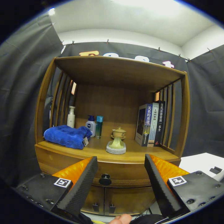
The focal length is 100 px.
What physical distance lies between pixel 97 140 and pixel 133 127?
0.272 meters

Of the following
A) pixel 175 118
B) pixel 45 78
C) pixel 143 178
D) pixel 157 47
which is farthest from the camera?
pixel 157 47

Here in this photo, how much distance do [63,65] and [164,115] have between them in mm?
580

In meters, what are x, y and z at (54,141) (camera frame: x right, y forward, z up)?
(-0.233, 0.344, -0.128)

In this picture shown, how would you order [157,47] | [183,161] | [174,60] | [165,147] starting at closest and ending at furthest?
[165,147], [183,161], [174,60], [157,47]

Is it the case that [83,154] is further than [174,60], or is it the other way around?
[174,60]

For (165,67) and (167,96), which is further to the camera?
(167,96)

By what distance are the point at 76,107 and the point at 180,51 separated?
7.864ft

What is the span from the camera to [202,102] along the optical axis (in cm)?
90.7

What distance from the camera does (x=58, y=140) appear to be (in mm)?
340

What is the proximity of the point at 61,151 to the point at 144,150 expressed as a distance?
1.158ft

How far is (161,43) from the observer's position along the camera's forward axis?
1.456 meters

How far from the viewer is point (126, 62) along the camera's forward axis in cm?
35.3

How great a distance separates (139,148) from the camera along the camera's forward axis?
446 millimetres

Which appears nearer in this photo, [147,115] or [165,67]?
[165,67]

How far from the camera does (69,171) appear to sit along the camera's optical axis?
0.088 metres

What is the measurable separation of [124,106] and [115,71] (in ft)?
1.024

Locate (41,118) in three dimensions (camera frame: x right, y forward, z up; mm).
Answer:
(-284, 334, -25)

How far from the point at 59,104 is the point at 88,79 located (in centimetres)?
24.3

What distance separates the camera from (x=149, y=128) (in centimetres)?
48.3

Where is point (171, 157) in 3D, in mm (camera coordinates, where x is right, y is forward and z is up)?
(230, 313, -202)

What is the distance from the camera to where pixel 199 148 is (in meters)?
0.813

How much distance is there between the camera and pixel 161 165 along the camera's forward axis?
9.5 cm
